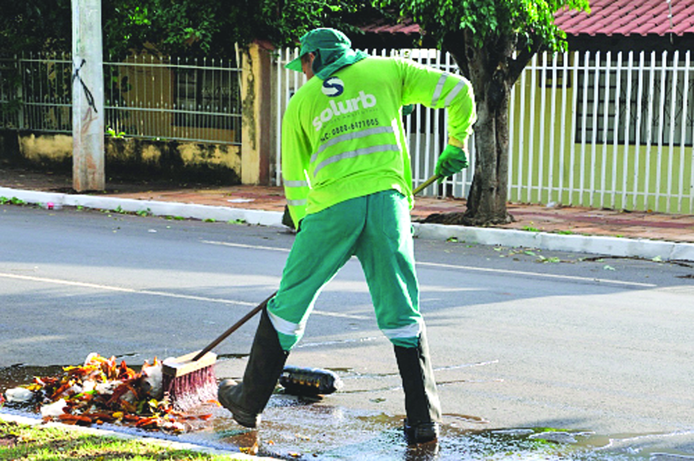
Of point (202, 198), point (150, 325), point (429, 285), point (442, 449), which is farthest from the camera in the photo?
point (202, 198)

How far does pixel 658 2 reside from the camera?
15883mm

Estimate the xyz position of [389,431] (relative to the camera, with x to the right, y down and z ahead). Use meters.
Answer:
(0.20, 0.93, 4.95)

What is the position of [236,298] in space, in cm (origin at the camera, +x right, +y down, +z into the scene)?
(-84, 52, 818)

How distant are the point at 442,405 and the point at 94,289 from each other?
3.93 metres

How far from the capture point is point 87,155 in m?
15.6

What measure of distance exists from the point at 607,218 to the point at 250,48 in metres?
6.35

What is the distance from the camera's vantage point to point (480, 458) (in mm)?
4578

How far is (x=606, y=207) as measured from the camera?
14.6 m

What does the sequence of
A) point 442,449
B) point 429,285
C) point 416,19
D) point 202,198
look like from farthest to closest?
point 202,198
point 416,19
point 429,285
point 442,449

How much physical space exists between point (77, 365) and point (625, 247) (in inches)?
271

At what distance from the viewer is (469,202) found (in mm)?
12945

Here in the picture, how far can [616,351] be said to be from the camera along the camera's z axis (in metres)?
6.62

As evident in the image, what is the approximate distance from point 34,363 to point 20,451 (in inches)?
71.5

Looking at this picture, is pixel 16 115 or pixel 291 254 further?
pixel 16 115

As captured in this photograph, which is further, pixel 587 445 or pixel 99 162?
pixel 99 162

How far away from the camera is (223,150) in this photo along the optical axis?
17109mm

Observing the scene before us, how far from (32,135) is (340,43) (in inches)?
604

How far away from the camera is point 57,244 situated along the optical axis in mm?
11016

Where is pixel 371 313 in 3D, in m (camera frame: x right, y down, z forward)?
(0.17, 0.60, 7.73)

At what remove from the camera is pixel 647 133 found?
15000mm

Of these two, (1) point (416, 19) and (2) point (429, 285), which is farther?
(1) point (416, 19)

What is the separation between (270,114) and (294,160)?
12156 millimetres
